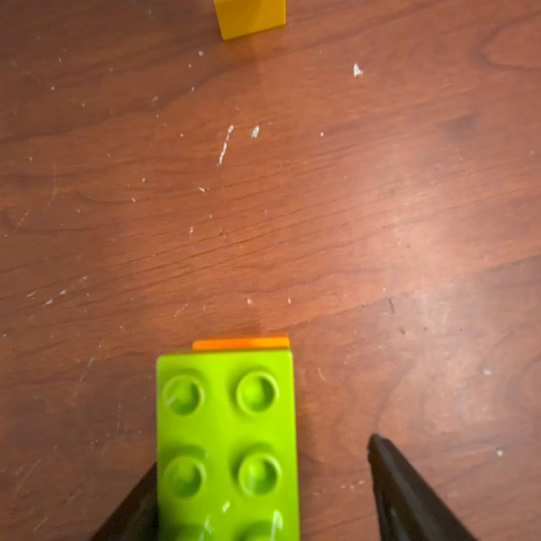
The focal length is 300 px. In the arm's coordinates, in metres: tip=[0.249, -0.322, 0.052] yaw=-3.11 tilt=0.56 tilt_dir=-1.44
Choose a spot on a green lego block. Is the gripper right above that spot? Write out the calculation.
Green lego block: at (227, 455)
Going straight down, the gripper lands at: (283, 450)
Error right in the picture ≈ -0.011 m
Error up in the picture ≈ 0.011 m
Picture right, in the arm's axes = (cos(yaw), sin(yaw)) = (cos(-3.11), sin(-3.11)) = (-1.000, -0.032)
Picture up, in the arm's axes = (-sin(yaw), cos(yaw)) = (0.032, -1.000)
Move = error right × picture right + error up × picture up = -0.011 × (-1.000, -0.032) + 0.011 × (0.032, -1.000) = (0.011, -0.011) m
Goal = tip + move = (0.249, -0.322) + (0.011, -0.011) = (0.260, -0.333) m
Length of the move = √(0.011² + (-0.011)²) = 0.016 m
Lined up (within 0.02 m)? 0.016 < 0.02, so yes
